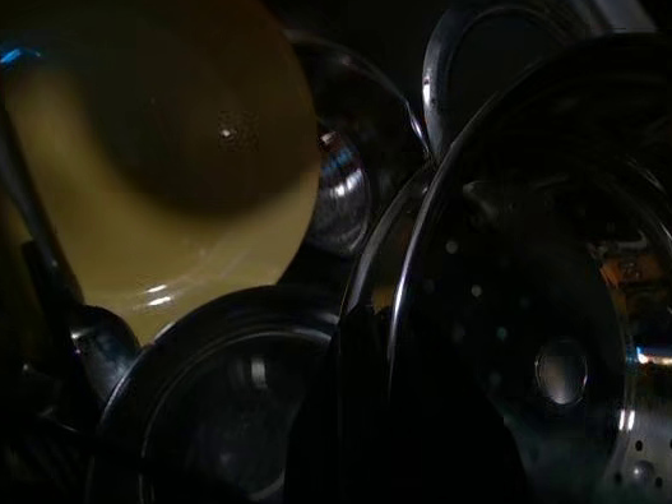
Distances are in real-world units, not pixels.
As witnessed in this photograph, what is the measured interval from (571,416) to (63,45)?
26.2cm

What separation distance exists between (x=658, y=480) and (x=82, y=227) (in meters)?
0.26

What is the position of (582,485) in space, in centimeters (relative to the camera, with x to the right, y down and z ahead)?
(8.1, 7.7, 16.8)

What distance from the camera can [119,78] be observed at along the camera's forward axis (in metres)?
0.25

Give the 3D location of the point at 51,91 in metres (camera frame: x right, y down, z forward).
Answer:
(-0.132, -0.075, 0.240)

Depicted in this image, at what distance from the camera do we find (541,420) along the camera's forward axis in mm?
164

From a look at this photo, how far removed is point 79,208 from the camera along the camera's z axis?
247 mm

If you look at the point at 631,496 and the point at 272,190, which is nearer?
the point at 631,496

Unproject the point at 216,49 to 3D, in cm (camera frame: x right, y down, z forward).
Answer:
(-6.0, -10.1, 25.6)

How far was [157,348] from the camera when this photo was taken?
210 mm

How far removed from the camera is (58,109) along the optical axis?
0.793 ft

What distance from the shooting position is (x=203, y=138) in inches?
10.36

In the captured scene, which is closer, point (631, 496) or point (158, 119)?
point (631, 496)

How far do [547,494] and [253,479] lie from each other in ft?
0.42

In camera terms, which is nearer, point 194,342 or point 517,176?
point 517,176

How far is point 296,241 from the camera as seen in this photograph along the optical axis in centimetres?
26.4

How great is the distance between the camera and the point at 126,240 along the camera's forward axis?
0.26 m

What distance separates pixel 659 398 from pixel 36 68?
0.946 ft

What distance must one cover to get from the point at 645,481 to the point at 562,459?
31 mm

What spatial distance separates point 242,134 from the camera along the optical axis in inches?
10.50

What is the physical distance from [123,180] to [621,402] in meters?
0.23
